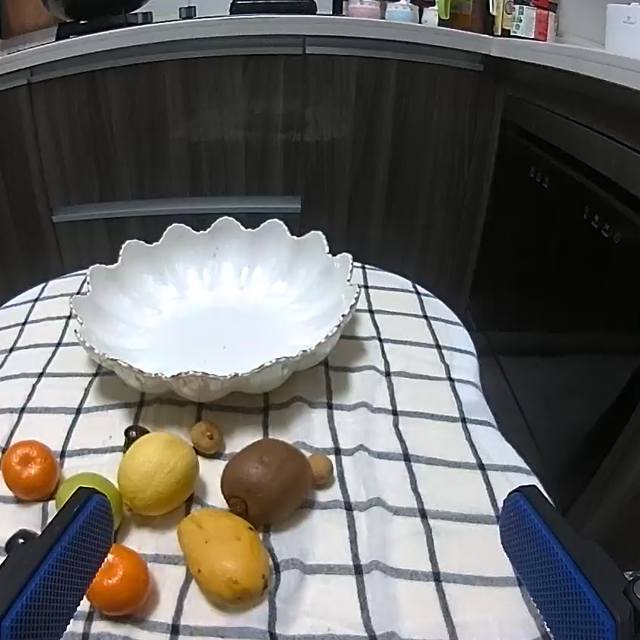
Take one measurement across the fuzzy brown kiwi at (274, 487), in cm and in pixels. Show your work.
Physical span ≈ 5.6 cm
Edge pixels: (232, 456), (300, 507)
Apparent span = sqrt((300 - 232)^2 + (507 - 456)^2) = 85 px
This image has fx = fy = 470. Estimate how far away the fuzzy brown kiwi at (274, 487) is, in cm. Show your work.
Distance = focal length * physical span / apparent span = 470 * 5.6 / 85 = 31.0 cm
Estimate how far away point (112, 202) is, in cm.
94.6
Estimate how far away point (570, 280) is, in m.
0.615
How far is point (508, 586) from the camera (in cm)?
26.9
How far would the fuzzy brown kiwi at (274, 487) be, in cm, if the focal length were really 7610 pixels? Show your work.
Distance = focal length * physical span / apparent span = 7610 * 5.6 / 85 = 501.4 cm
